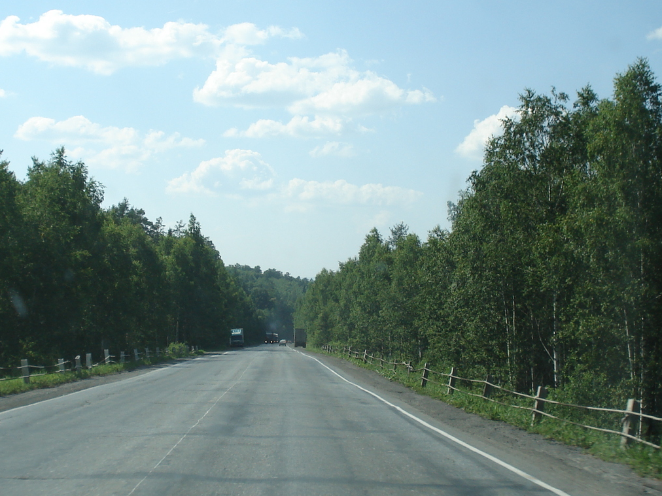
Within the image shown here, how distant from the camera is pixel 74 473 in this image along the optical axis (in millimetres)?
8841

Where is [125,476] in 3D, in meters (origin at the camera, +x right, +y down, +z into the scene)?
(-2.57, 2.87, 8.66)

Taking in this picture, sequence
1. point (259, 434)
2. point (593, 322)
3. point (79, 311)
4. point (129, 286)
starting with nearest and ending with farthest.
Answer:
point (259, 434), point (593, 322), point (79, 311), point (129, 286)

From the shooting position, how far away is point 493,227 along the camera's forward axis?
107ft

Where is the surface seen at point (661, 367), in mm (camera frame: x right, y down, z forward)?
(13386, 4866, 29012)

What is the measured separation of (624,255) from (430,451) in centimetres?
1942

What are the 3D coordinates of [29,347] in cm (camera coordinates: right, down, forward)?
(-1988, 662, 4554)

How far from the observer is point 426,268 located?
44144mm

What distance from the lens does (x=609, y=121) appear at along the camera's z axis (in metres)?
28.6

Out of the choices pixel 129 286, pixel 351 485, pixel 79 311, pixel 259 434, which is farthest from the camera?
pixel 129 286

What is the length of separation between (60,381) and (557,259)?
2077 cm

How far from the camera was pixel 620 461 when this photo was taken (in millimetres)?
11444

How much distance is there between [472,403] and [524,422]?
3.96 meters

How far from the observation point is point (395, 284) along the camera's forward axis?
5927cm

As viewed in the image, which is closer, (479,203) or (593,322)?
(593,322)

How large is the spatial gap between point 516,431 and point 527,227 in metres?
17.8

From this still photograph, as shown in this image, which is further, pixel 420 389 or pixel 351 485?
pixel 420 389

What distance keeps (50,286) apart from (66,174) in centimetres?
959

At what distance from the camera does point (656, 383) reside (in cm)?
2912

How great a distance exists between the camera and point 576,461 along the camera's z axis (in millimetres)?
11486

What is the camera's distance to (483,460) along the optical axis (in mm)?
10827

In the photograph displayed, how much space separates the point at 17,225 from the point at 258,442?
38181 millimetres

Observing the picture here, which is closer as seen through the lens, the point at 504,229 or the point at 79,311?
the point at 504,229
